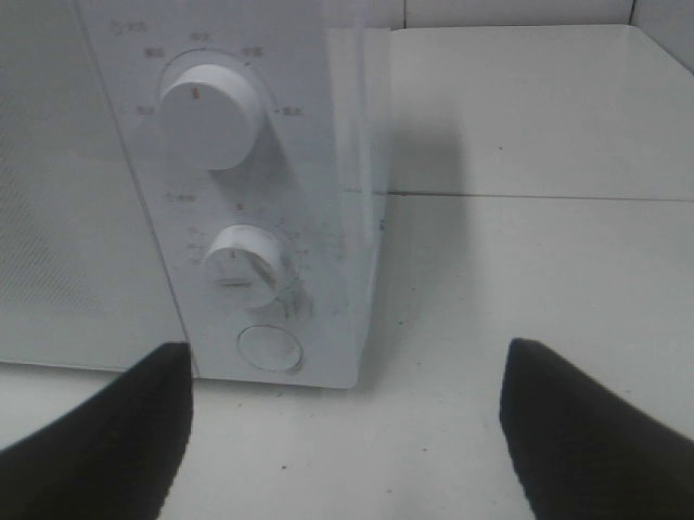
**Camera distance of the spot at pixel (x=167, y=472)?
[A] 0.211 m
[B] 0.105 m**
B

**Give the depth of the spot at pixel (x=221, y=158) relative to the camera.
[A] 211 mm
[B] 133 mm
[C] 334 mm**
A

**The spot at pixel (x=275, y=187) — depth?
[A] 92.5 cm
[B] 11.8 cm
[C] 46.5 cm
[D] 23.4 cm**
D

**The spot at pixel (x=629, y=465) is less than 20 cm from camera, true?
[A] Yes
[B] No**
A

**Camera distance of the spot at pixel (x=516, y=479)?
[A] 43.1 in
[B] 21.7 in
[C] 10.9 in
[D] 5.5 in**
C

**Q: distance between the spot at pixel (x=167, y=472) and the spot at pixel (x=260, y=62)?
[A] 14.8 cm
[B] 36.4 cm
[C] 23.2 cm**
A

